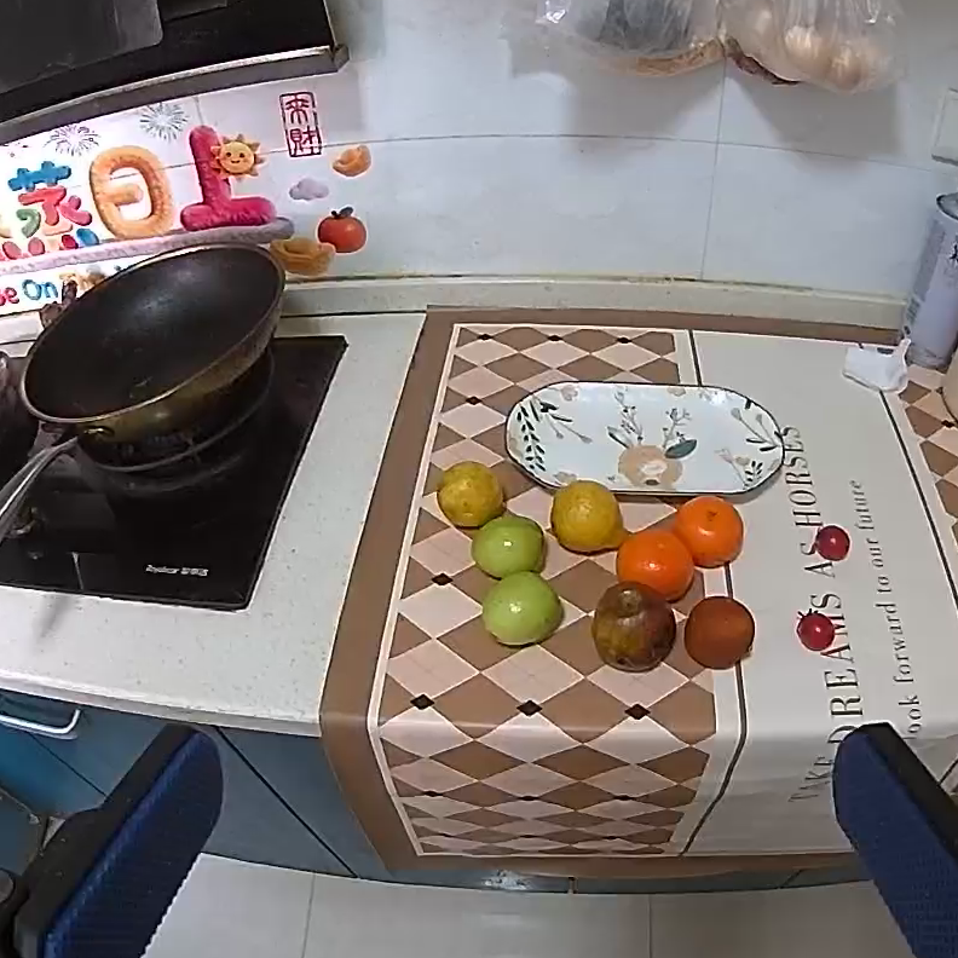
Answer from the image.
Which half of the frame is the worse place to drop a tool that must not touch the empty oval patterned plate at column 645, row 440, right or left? right
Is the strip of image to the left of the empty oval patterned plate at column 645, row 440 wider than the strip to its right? yes
